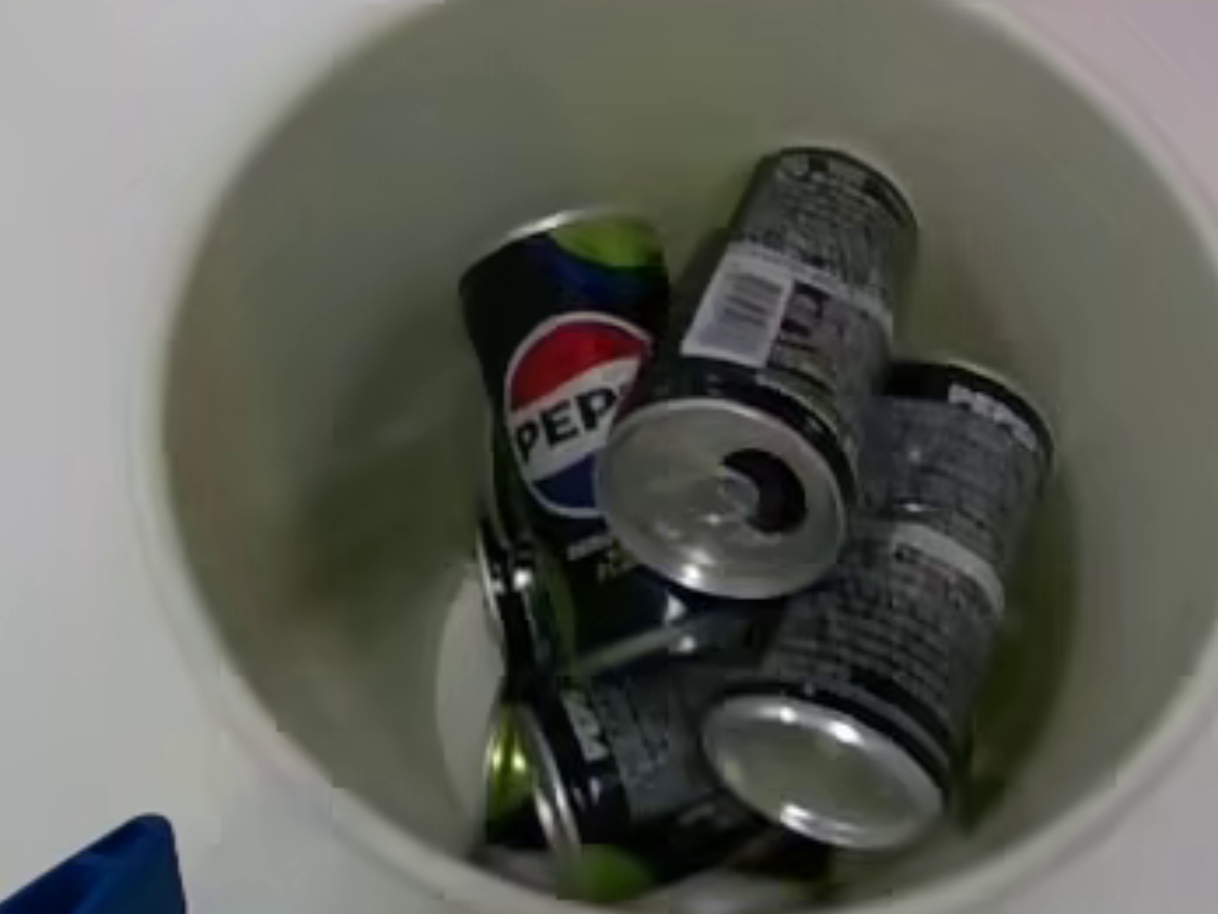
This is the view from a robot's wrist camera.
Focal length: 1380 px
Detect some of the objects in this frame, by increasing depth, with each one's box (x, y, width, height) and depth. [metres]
- black soda can: [704, 361, 350, 490], 0.267 m
- black soda can: [598, 147, 319, 452], 0.276 m
- black soda can: [483, 662, 280, 238], 0.297 m
- black soda can: [458, 210, 256, 466], 0.324 m
- black soda can: [476, 515, 88, 178], 0.337 m

